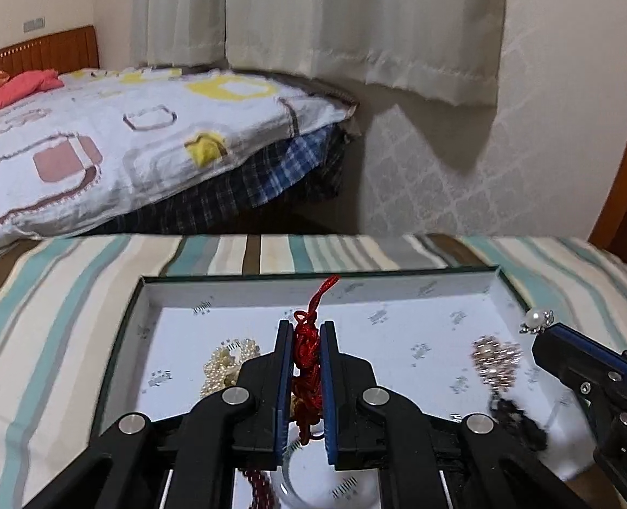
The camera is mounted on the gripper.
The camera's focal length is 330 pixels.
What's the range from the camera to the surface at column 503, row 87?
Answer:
Approximately 0.606 m.
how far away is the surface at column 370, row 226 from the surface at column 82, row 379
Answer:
I get 0.942 m.
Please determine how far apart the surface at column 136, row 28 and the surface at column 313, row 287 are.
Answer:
I get 1.617 m.
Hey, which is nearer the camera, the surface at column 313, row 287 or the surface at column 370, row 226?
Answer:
The surface at column 313, row 287, it seems.
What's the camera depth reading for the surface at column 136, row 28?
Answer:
1.139 m from the camera.
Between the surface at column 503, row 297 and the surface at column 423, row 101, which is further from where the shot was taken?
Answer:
The farther one is the surface at column 423, row 101.
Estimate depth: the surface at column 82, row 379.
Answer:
Estimated at 0.196 m.
